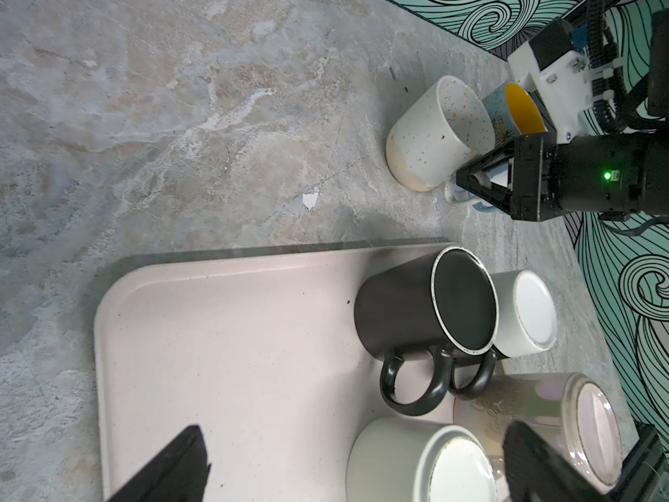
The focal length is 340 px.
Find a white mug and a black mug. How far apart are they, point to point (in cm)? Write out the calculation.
White mug: pixel (443, 134), depth ~ 33.5 cm
Black mug: pixel (427, 304), depth ~ 24.6 cm
Offset across the image ~ 14.6 cm
Depth offset = 33.5 - 24.6 = 8.9 cm
Straight-line distance = sqrt(offset across the image**2 + depth offset**2) = sqrt(14.6**2 + 8.9**2) = 17.1 cm
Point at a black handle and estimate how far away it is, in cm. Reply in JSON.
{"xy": [430, 400], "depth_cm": 24.5}
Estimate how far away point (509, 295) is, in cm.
29.6
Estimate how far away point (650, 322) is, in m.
0.630
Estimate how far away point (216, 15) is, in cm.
32.9
